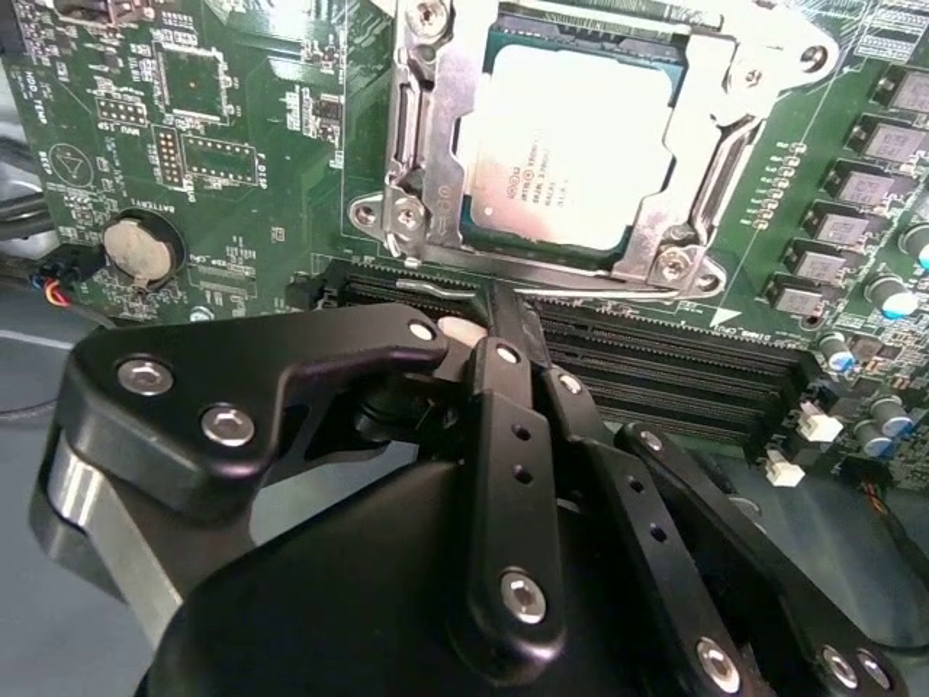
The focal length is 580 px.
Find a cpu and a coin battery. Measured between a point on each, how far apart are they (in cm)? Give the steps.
Cpu: pixel (574, 153), depth ≈ 13.3 cm
Coin battery: pixel (138, 251), depth ≈ 16.8 cm
Offset across the image ≈ 12.3 cm
Depth offset = 16.8 - 13.3 = 3.5 cm
Straight-line distance = sqrt(offset across the image^2 + depth offset^2) = sqrt(12.3^2 + 3.5^2) = 12.8 cm
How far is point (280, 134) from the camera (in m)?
0.148
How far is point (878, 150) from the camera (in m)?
0.125
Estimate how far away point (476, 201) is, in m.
0.144
